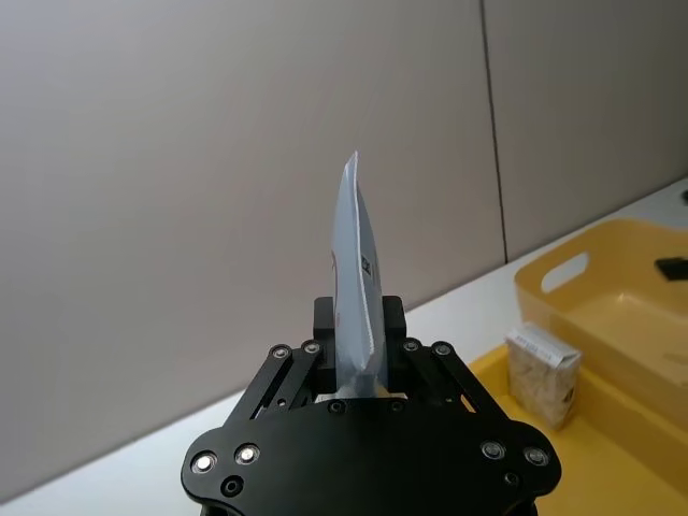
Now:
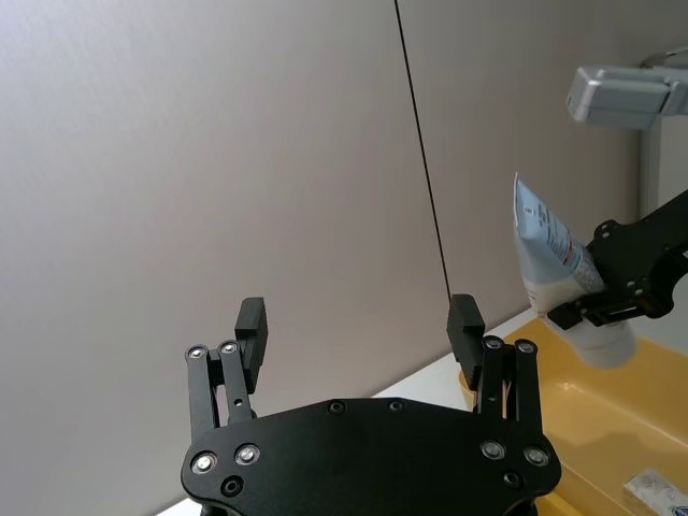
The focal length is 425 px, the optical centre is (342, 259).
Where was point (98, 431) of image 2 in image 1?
[163, 320]
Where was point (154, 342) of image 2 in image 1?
[213, 236]
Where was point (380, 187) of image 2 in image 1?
[436, 86]
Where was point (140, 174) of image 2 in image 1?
[198, 61]
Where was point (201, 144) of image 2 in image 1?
[257, 30]
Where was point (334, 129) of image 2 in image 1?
[392, 18]
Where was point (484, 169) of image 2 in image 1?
[546, 70]
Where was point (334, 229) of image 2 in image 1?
[388, 130]
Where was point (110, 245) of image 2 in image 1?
[170, 135]
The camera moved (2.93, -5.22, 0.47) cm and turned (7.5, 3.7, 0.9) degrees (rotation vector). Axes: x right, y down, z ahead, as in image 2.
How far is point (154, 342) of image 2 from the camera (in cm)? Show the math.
In image 1: (213, 236)
Lens distortion: small
Without the rotation = (213, 236) rotated by (-7.5, -3.7, -0.9) degrees = (182, 294)
Parallax in y = 294 − 342 = -48 px
Pixels from centre = 294 − 259 = 35 px
Depth = (focal length × move down − pixels from centre × move ahead) / parallax = (425 × (-5.22) − 35 × 0.47) / (-48) = (-2218.5 − 16.45) / (-48) = -2234.95 / (-48) = 46.6 cm
